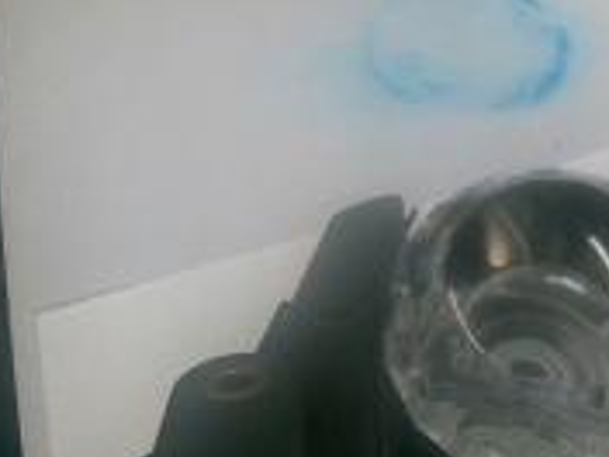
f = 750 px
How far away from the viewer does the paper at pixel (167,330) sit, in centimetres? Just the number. 14.9
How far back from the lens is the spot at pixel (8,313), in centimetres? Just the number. 15.7
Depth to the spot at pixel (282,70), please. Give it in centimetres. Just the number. 17.8
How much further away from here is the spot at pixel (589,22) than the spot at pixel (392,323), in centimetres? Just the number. 8.8
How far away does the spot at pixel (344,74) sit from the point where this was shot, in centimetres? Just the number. 17.5
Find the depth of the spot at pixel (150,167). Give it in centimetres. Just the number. 17.0
